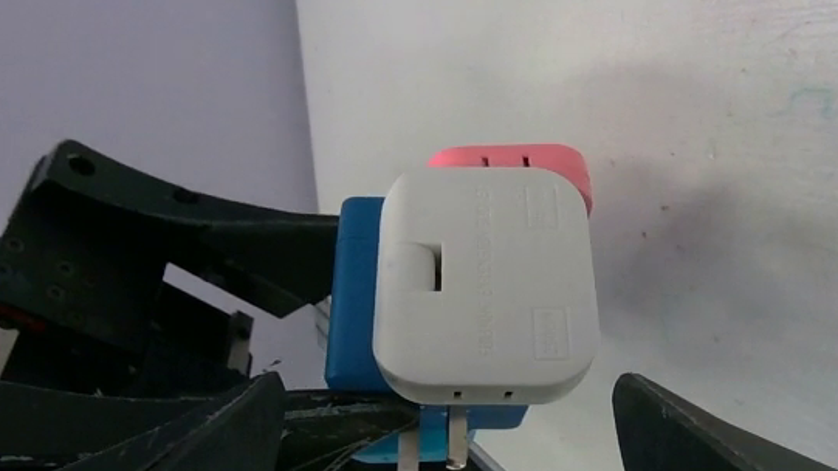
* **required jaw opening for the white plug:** 5.5 centimetres.
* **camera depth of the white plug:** 15.0 centimetres.
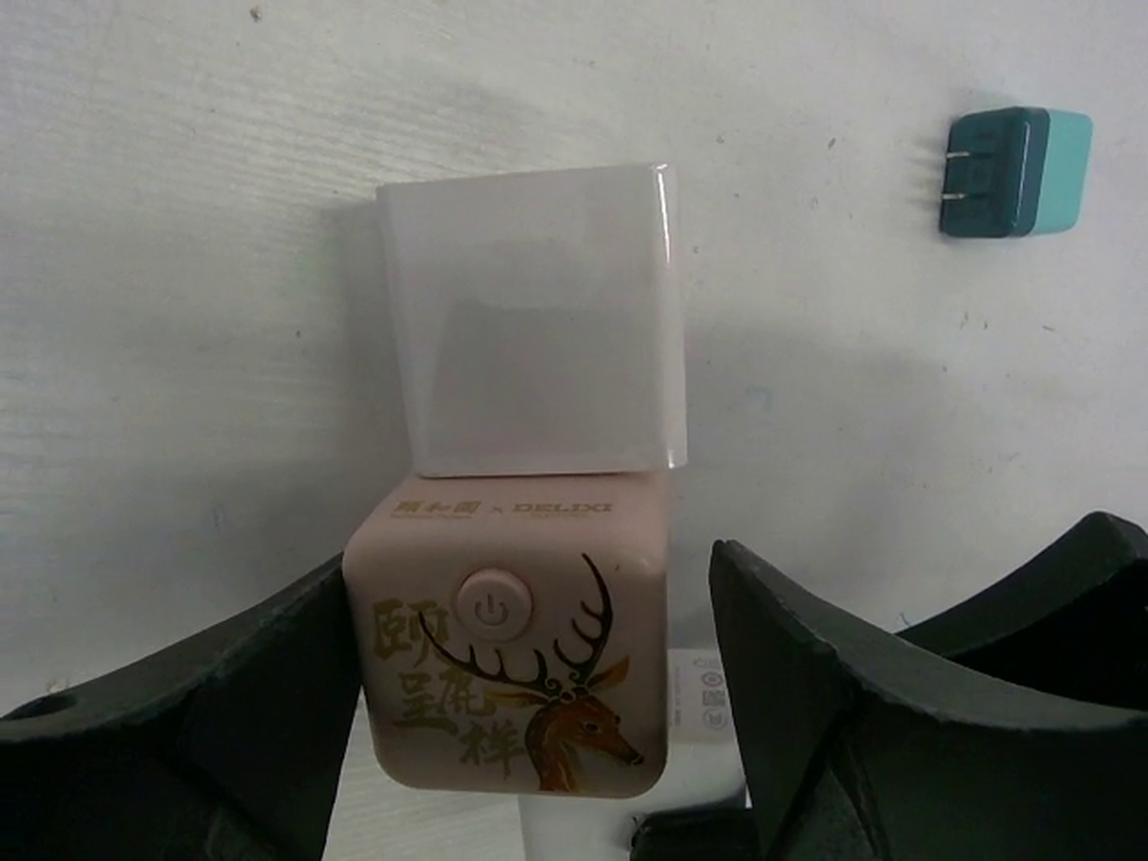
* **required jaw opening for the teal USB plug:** 4.7 centimetres.
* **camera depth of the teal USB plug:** 22.3 centimetres.
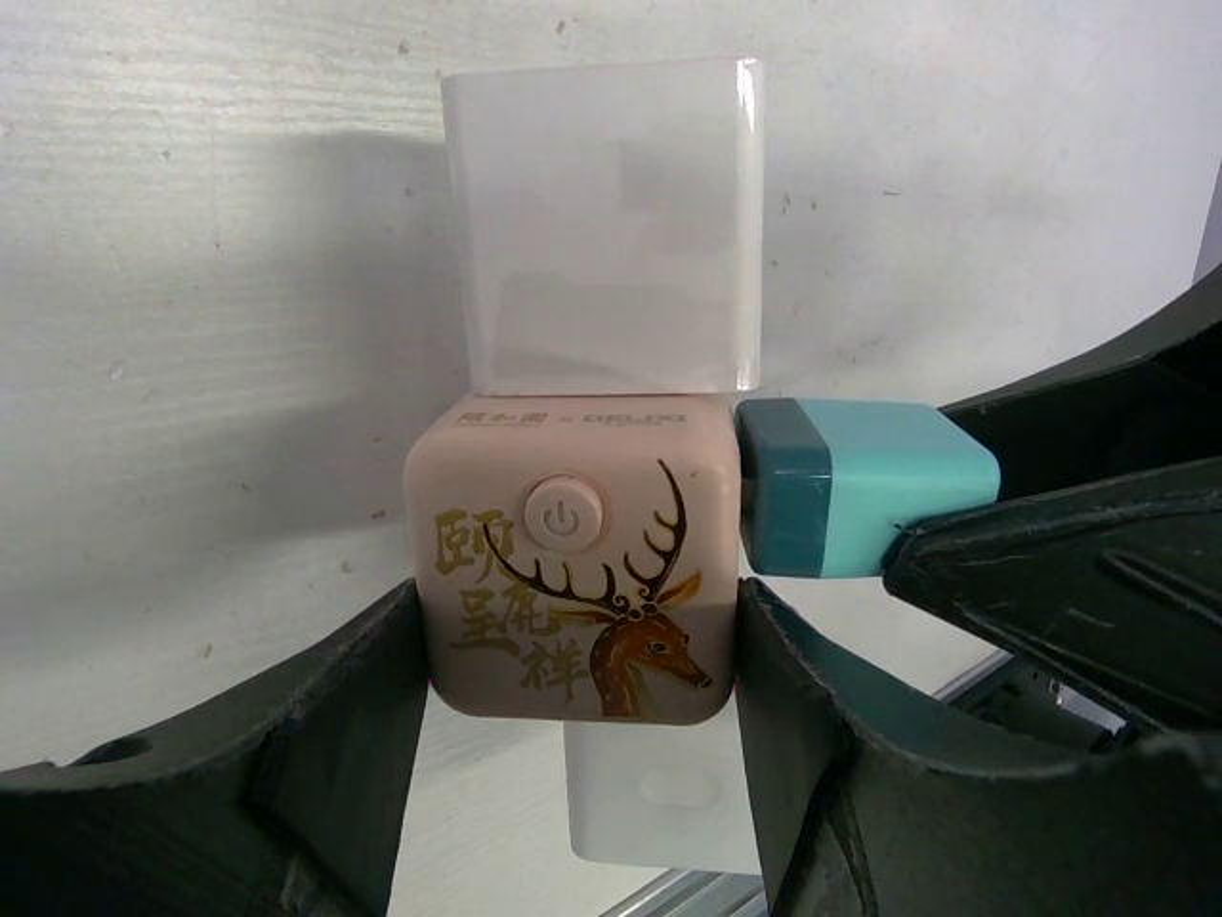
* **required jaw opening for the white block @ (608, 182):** 5.2 centimetres.
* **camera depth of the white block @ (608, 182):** 12.6 centimetres.
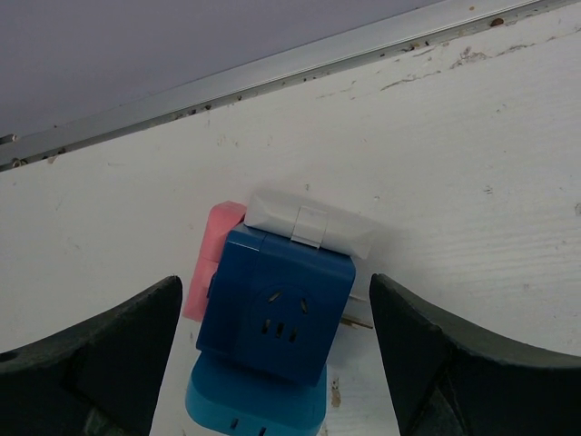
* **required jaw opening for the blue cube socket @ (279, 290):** 5.7 centimetres.
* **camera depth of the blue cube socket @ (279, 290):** 15.2 centimetres.
